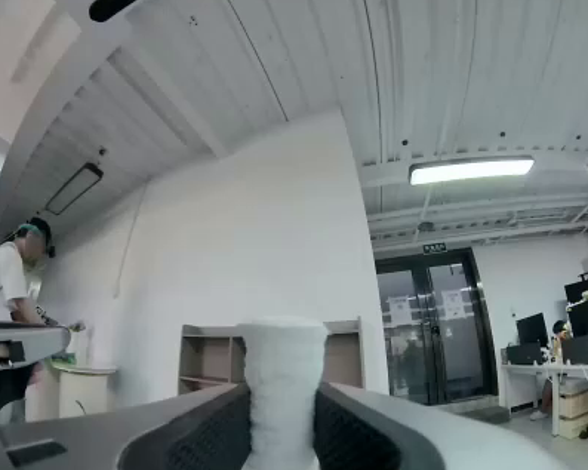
Q: Given the spot at pixel (110, 151) and the spot at pixel (219, 86), return the one closer to the camera.
A: It looks like the spot at pixel (219, 86) is nearer.
Q: Point to the upright white roll, then give the depth in m.
A: (286, 356), 0.09 metres
Q: Which of the spot at pixel (445, 365) and the spot at pixel (99, 275) is at the front, depth-wise?
A: The spot at pixel (99, 275) is nearer the lens.
